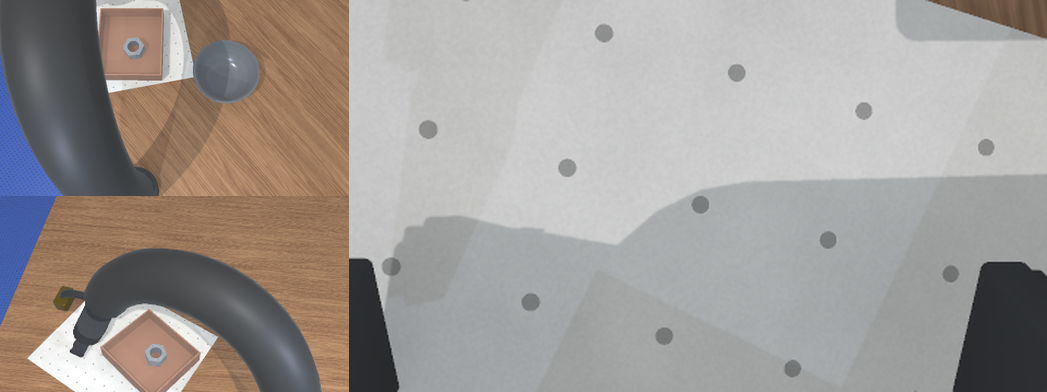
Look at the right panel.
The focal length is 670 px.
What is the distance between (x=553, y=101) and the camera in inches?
4.46

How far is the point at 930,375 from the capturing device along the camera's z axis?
123 millimetres

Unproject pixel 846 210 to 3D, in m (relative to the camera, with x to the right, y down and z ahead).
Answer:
(0.027, 0.003, 0.121)

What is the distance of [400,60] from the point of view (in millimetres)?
110

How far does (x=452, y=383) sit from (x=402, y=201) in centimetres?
3.2

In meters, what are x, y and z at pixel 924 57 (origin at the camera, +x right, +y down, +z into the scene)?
(0.041, -0.025, 0.122)

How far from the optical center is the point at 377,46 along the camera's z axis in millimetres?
109

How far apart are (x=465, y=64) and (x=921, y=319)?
0.303 feet

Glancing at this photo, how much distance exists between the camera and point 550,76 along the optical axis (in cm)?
11.3

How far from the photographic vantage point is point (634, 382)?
0.379 ft

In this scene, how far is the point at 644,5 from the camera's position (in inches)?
4.54

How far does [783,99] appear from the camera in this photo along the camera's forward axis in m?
0.119

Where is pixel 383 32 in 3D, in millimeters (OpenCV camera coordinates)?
(-52, -27, 109)

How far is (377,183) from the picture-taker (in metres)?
0.109
